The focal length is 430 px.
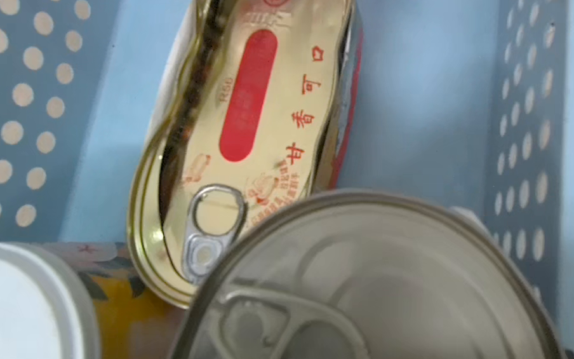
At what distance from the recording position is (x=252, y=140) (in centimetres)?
16.9

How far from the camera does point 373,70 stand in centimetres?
20.2

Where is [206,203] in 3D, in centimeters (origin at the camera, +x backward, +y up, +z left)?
(-16.9, -0.7, 2.8)

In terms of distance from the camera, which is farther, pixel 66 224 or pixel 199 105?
pixel 66 224

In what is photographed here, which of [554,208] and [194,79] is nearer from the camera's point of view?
[554,208]

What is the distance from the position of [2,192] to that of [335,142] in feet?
0.442

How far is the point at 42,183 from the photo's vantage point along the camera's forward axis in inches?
8.41

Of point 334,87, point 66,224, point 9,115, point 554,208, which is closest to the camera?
point 554,208

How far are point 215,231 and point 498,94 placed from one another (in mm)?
131

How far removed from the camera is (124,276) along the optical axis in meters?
0.166

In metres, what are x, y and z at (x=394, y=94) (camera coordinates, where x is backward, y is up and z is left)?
(-0.198, 0.038, -0.052)

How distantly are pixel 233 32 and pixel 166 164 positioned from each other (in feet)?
0.182

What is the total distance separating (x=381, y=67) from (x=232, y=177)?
0.088 metres

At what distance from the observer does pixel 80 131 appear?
0.227 metres

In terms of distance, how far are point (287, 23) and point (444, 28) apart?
80mm

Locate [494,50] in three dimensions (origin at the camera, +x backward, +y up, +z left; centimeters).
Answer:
(-18.7, 5.8, -9.9)

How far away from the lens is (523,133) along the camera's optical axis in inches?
5.29

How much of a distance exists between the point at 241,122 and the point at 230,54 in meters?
0.027

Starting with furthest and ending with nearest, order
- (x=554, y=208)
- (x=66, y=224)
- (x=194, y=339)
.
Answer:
(x=66, y=224), (x=554, y=208), (x=194, y=339)

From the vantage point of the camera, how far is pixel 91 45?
0.224 metres

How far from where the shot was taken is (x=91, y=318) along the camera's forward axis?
0.143 metres

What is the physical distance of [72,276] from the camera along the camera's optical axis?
14.6cm

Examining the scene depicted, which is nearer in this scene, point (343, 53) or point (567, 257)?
point (567, 257)
